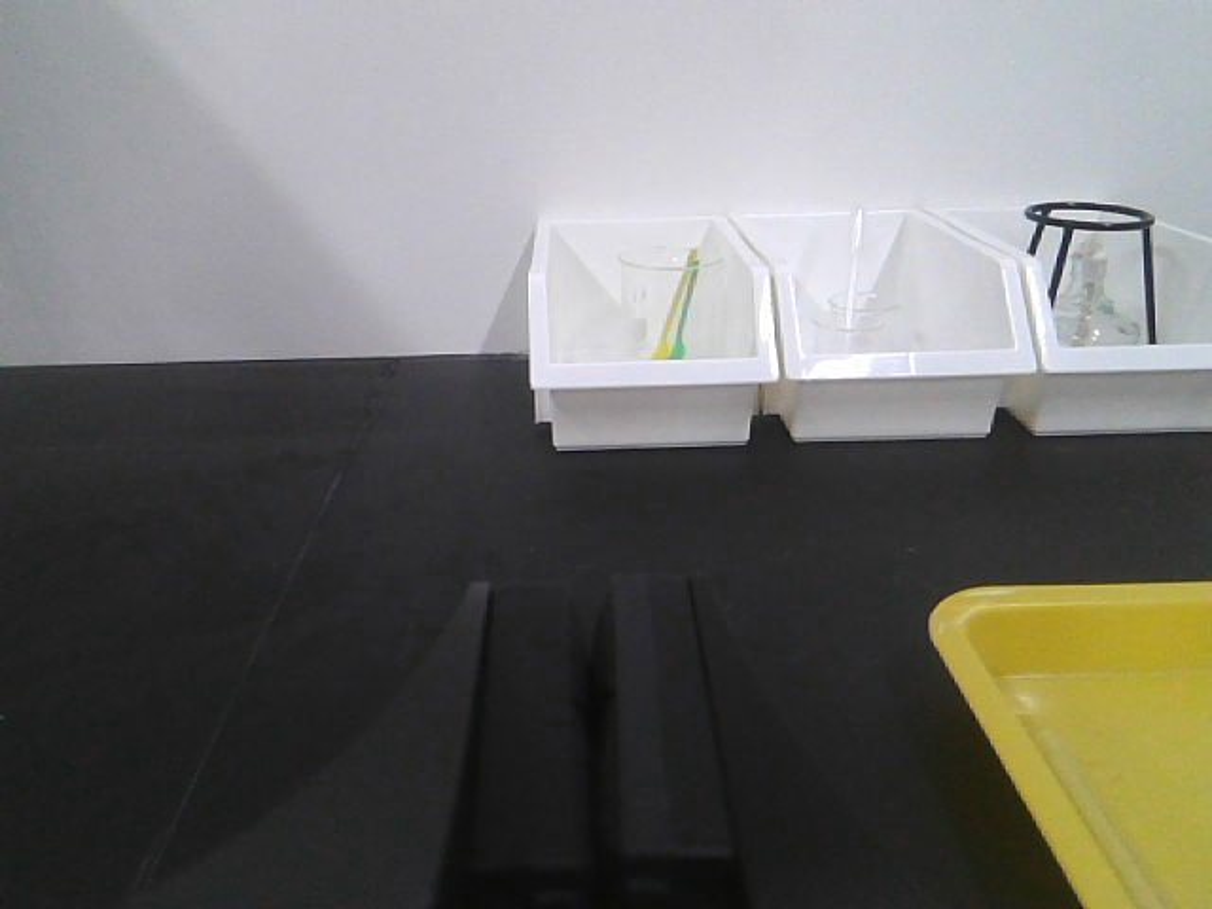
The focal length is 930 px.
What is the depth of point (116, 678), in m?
0.41
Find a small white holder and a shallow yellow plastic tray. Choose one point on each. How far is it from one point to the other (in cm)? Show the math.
Small white holder: at (603, 396), depth ≈ 59.4 cm
Shallow yellow plastic tray: at (1084, 680), depth ≈ 39.1 cm
Difference across the image ≈ 23.0 cm
Depth difference = 59.4 − 39.1 = 20.3 cm
Straight-line distance = √(difference across the image² + depth difference²) = √(23.0² + 20.3²) = 30.7 cm
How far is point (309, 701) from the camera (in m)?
0.40
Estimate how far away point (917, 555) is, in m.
0.49
